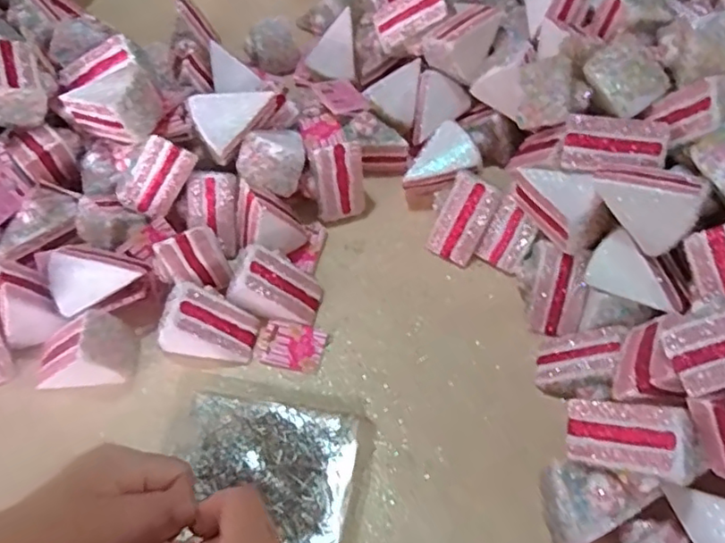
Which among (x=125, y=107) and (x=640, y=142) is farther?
(x=125, y=107)

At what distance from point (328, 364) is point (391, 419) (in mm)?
82

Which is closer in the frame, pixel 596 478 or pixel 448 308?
pixel 596 478

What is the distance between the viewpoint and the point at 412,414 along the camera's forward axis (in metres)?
0.598

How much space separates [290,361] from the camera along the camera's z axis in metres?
0.615

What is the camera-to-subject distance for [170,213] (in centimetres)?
68.4

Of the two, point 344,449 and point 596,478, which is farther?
point 344,449

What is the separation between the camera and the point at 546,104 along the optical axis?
24.26 inches

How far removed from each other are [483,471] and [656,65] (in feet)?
1.397

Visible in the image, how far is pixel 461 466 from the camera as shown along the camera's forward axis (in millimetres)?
561

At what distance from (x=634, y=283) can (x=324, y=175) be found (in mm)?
330

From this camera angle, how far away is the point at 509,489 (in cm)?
54.1

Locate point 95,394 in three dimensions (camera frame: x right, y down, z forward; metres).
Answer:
(-0.266, 0.122, 0.608)

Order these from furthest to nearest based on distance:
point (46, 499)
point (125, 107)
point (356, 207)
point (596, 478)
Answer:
1. point (356, 207)
2. point (125, 107)
3. point (596, 478)
4. point (46, 499)

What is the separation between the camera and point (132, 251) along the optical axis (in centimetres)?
66.0

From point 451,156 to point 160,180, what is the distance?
320mm

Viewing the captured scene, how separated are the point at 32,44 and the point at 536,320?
65.8cm

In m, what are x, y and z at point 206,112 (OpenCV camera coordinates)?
(-0.165, -0.168, 0.645)

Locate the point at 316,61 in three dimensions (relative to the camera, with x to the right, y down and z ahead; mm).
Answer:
(-62, -282, 820)

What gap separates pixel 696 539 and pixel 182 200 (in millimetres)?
580

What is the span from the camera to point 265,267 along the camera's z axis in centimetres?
61.3

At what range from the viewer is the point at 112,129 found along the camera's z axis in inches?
25.93

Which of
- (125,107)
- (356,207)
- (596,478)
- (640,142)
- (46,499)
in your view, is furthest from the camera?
(356,207)
